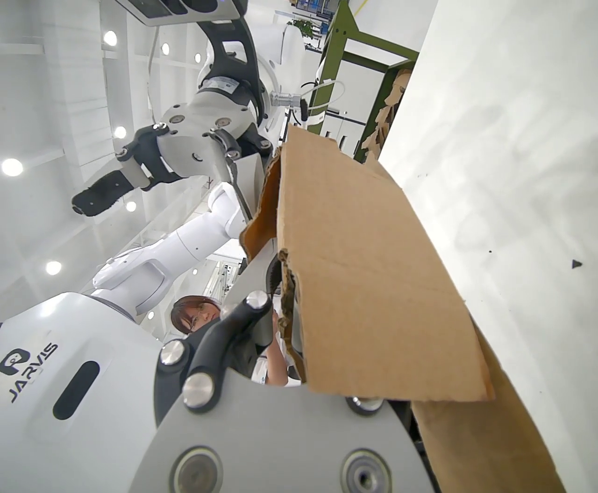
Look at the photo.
the surface at <157, 206> depth estimate	5525 mm.
the surface at <100, 235> → the surface at <249, 62> length	5514 mm.
farther from viewpoint the surface at <75, 169> vs the surface at <80, 332>	The surface at <75, 169>.
straight-line distance the surface at <157, 206> to the surface at <75, 169>	1914 mm.
spatial distance the surface at <378, 320> to the surface at <80, 332>	397 mm.
viewer distance to the surface at <100, 235>	4263 mm.
